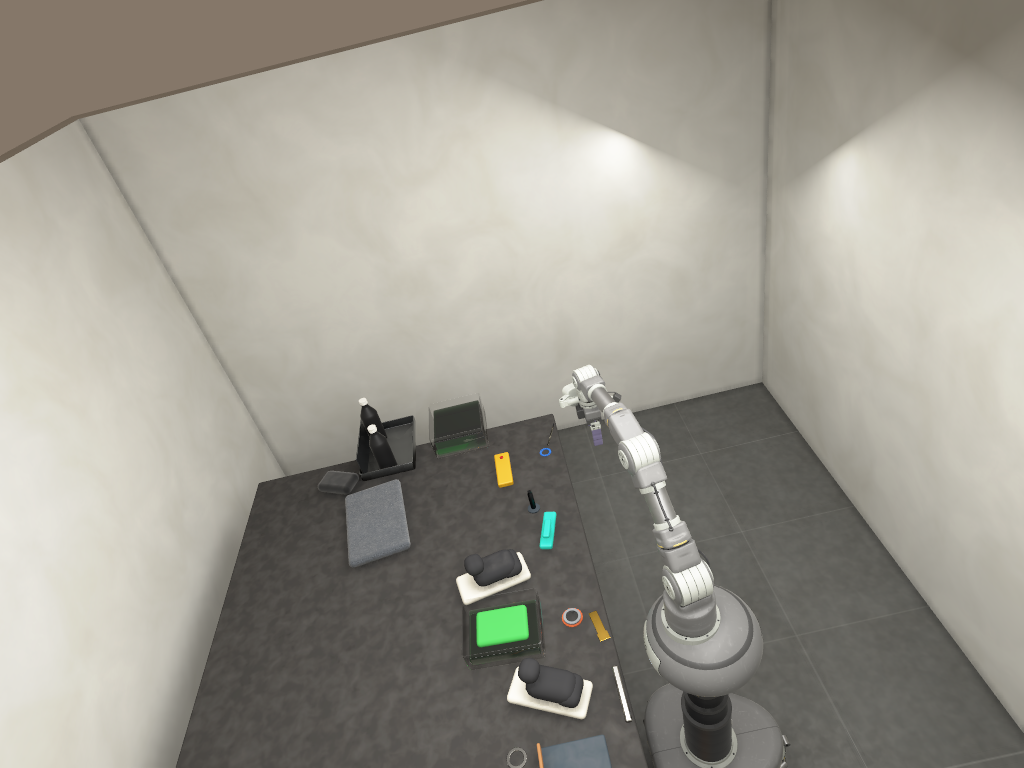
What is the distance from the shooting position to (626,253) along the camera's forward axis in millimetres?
3558

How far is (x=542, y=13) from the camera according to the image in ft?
9.344

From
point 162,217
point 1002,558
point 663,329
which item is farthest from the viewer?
point 663,329

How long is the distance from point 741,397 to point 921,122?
2190 mm

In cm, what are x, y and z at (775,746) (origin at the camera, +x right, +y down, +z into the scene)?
(92.0, 126.6, 226.9)

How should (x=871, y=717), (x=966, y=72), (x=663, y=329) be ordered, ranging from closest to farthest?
(x=966, y=72), (x=871, y=717), (x=663, y=329)

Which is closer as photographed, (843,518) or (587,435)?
(843,518)

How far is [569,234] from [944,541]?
2186mm

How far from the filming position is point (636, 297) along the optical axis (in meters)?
3.725

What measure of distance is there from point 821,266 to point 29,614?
337.0cm

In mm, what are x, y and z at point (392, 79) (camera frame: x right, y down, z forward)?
(-539, -1373, 2932)

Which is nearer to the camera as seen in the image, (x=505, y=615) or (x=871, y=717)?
(x=505, y=615)

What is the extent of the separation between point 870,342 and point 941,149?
0.916 meters

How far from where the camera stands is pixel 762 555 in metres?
3.179

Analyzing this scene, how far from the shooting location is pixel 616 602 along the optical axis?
3.140 m

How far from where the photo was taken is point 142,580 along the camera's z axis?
257.7 centimetres

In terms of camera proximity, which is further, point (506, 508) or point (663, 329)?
point (663, 329)

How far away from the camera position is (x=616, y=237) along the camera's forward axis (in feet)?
11.474

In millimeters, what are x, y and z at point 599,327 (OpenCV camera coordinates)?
(513, -331, 3813)

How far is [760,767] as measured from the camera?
222.6cm

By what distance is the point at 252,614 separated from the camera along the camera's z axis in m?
2.568

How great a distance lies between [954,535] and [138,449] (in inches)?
130.23

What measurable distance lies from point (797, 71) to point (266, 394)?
3201 millimetres
